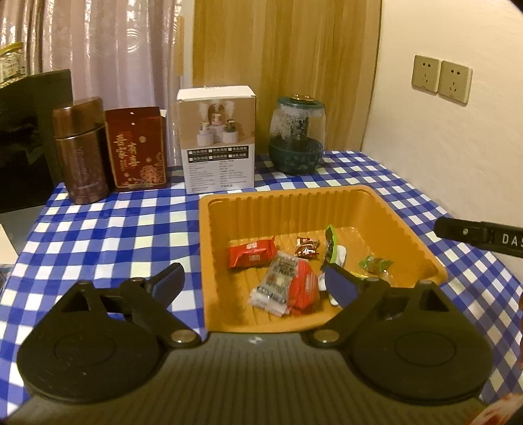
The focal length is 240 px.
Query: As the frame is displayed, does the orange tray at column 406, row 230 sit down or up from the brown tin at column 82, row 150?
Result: down
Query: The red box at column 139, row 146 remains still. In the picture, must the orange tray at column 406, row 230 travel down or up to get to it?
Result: up
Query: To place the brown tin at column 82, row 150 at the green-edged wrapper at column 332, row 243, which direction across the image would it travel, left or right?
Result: right
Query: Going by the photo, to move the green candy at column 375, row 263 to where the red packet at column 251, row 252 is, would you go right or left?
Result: left
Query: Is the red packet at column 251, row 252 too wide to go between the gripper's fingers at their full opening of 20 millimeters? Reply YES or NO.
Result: YES
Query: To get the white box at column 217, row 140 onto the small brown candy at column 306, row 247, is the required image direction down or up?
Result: down
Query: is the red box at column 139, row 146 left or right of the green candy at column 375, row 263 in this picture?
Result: left
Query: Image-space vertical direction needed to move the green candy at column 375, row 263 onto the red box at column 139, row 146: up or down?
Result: up
